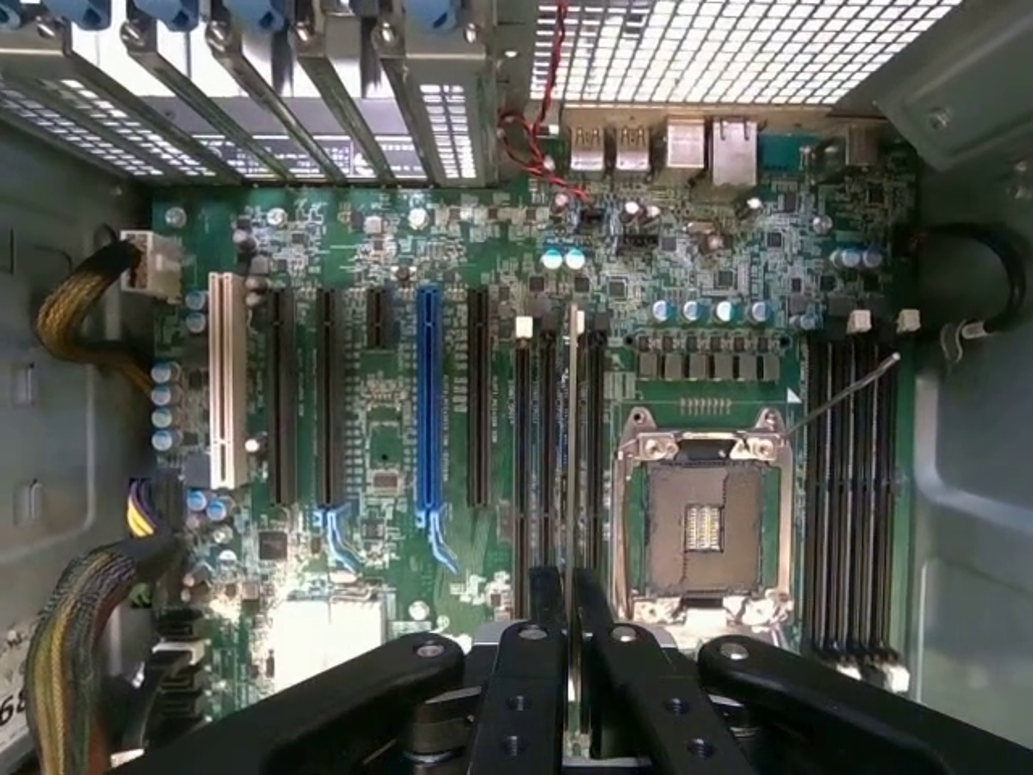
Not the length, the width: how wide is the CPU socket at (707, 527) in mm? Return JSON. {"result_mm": 49}
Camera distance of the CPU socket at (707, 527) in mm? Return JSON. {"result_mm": 270}
